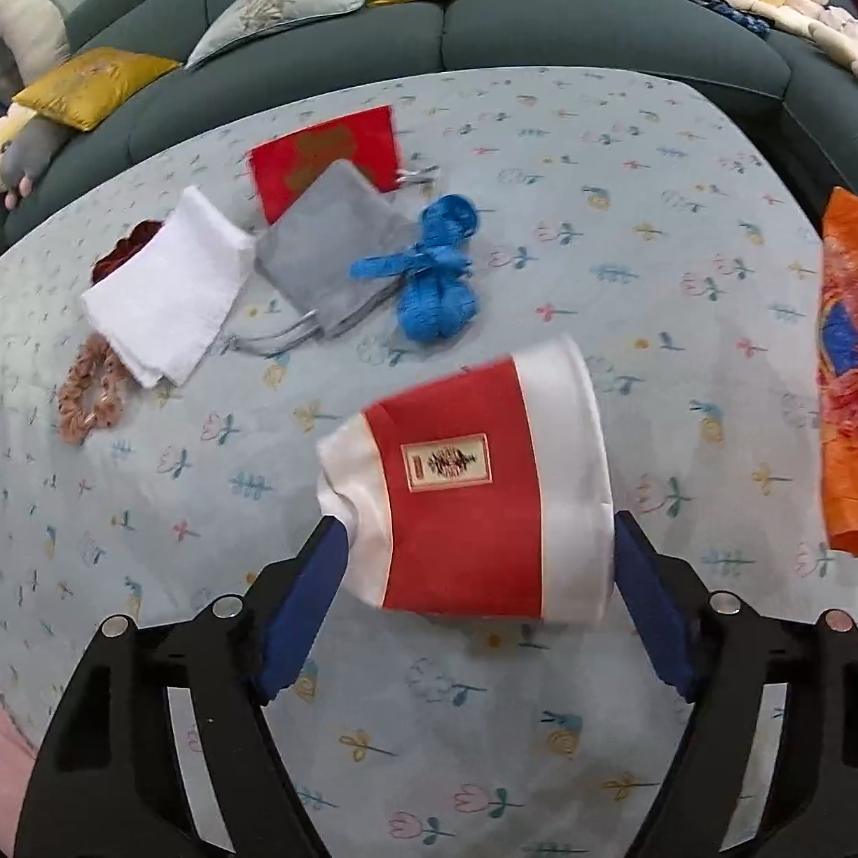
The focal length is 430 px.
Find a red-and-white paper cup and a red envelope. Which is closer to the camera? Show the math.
Red-and-white paper cup: at (469, 486), depth ≈ 12.2 cm
Red envelope: at (286, 164), depth ≈ 21.1 cm
Compare the depths: 12.2 < 21.1
Closer to the camera: red-and-white paper cup
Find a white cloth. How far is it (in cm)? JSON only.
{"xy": [165, 302], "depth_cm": 19.3}
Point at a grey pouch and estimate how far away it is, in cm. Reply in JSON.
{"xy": [340, 220], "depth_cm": 21.5}
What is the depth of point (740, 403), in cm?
16.1
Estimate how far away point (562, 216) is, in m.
0.21
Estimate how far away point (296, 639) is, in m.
0.07
